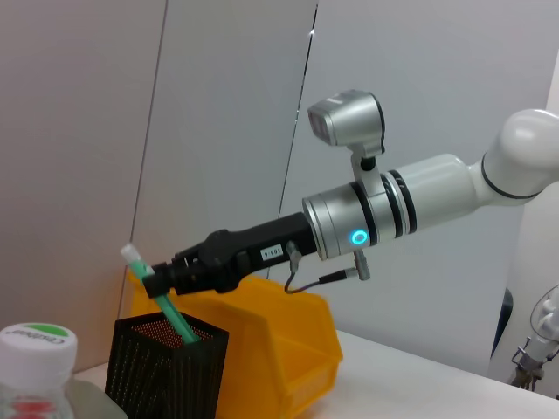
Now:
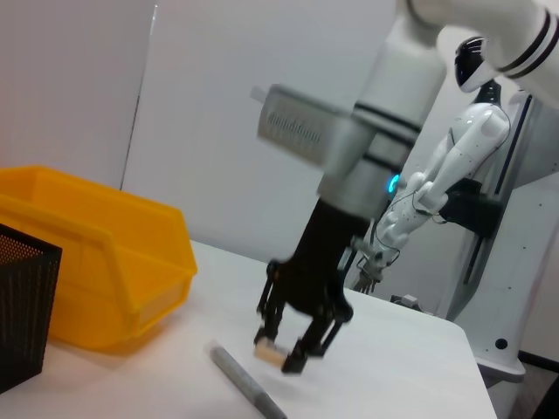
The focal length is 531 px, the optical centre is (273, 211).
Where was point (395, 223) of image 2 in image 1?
[553, 312]
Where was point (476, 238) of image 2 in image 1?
out of view
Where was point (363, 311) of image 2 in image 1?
[521, 408]
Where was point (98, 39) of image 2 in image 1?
[251, 149]
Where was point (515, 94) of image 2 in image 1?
out of view
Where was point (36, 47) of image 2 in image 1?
[204, 161]
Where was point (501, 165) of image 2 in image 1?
out of view
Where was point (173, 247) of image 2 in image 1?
[320, 334]
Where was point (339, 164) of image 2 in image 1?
moved
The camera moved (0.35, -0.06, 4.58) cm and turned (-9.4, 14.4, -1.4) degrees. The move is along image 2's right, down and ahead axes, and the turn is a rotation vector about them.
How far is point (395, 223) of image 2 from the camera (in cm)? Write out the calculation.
Same point in image 1: (553, 312)
Lens distortion: small
With the camera's turn undone = (553, 312) rotated by (9.4, -14.4, 1.4) degrees = (395, 223)
Parallax in x = 395 - 395 = 0 px, too small to triangulate
Depth ≈ 201.8 cm
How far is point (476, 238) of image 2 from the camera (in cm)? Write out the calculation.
Same point in image 1: out of view, so can't triangulate
Depth ≈ 209.2 cm
